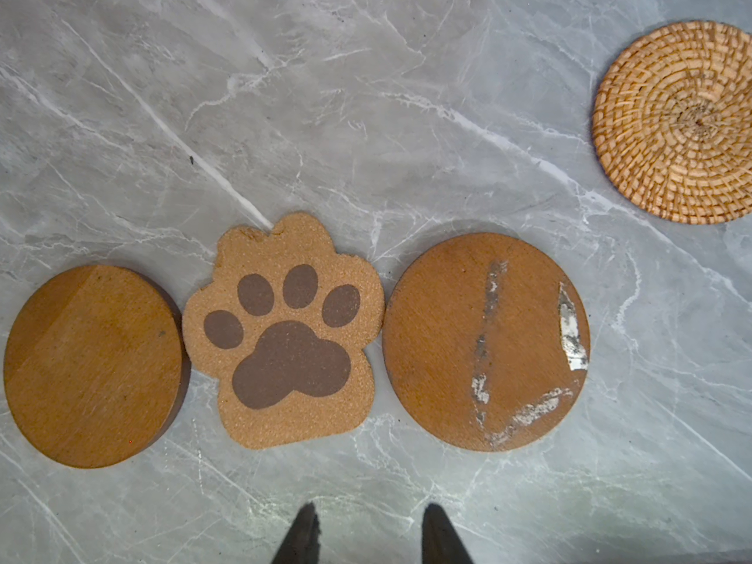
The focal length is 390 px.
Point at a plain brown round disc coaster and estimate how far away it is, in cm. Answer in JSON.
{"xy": [95, 361], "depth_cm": 22.7}
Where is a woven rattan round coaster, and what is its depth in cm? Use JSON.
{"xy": [697, 101], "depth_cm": 21.7}
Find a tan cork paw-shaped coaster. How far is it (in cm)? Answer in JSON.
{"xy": [281, 322], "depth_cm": 22.4}
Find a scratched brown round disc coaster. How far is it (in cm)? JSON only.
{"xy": [487, 334], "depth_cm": 21.0}
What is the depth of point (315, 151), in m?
0.24
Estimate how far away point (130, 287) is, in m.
0.23
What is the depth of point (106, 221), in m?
0.24
